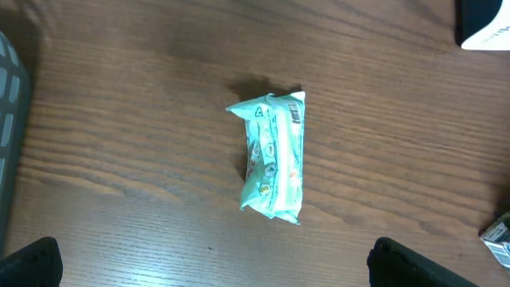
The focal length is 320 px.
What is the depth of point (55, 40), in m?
0.317
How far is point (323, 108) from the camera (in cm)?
32.8
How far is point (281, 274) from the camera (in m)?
0.317
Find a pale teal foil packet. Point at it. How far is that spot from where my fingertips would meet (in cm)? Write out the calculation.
Where the fingertips would meet: at (208, 257), depth ≈ 9.5 cm
Pale teal foil packet: at (272, 113), depth ≈ 28.3 cm
Ahead = object depth - fingertip depth = 28.3 - 9.5 = 18.8 cm
Right of the fingertips ≈ 5.4 cm
Down from the fingertips ≈ -6.0 cm
Straight-line distance = sqrt(ahead^2 + right^2 + down^2) = sqrt(18.8^2 + 5.4^2 + (-6.0)^2) = 20.5 cm
